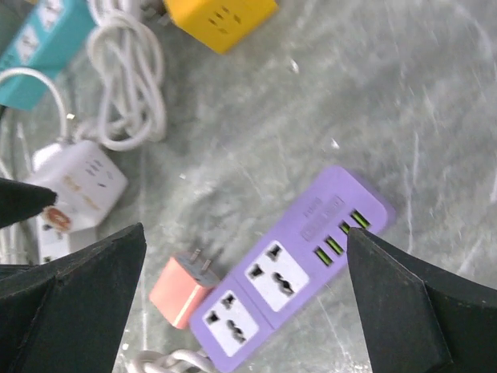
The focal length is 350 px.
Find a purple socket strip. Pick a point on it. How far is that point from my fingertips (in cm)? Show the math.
Where the fingertips would meet: at (246, 234), depth ≈ 14.9 cm
Purple socket strip: at (294, 260), depth ≈ 21.7 cm
Forward = object depth - fingertip depth = 21.7 - 14.9 = 6.8 cm
Right of the fingertips ≈ 2.7 cm
Down from the fingertips ≈ 2.4 cm
Distance = sqrt(forward^2 + right^2 + down^2) = sqrt(6.8^2 + 2.7^2 + 2.4^2) = 7.7 cm
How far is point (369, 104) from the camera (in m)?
0.23
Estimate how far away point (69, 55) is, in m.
0.38
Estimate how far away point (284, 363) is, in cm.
24.9
